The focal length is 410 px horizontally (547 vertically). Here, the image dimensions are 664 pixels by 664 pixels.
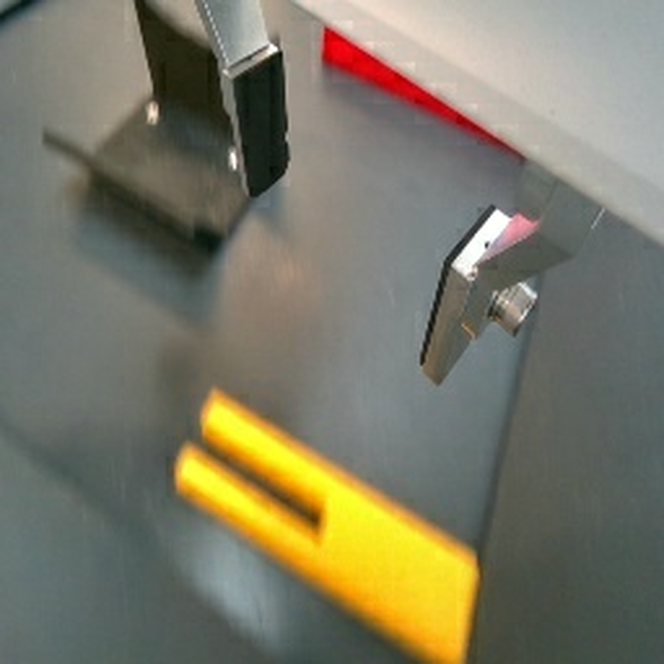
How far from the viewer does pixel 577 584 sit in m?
0.170

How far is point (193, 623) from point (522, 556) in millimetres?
153

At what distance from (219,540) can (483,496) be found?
14.4 centimetres

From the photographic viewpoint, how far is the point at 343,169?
0.325m

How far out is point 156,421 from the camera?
0.747 feet

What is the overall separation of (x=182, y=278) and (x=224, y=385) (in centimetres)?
6.8

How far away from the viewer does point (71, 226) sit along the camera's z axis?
0.918 ft

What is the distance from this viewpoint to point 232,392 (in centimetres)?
23.9

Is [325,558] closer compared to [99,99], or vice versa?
[325,558]

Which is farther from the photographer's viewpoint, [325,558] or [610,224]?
[610,224]

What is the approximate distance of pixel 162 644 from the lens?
0.529 ft

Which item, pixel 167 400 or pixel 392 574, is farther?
pixel 167 400

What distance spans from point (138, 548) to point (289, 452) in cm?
7.9

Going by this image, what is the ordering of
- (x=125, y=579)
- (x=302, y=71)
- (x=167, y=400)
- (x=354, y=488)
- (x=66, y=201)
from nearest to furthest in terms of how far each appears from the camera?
1. (x=125, y=579)
2. (x=354, y=488)
3. (x=167, y=400)
4. (x=66, y=201)
5. (x=302, y=71)

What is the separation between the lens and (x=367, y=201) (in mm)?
313

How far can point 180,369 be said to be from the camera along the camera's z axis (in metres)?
0.242

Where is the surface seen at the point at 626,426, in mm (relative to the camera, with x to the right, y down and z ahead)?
(144, 34, 191)

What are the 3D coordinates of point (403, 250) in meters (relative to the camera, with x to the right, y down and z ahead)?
(0.057, -0.045, 0.295)

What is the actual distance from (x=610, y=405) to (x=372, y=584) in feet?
0.449

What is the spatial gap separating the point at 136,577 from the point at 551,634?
0.179m

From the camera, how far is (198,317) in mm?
258

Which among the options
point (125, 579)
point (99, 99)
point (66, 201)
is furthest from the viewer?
point (99, 99)

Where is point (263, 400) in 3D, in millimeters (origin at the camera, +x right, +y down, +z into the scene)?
(-36, 30, 238)
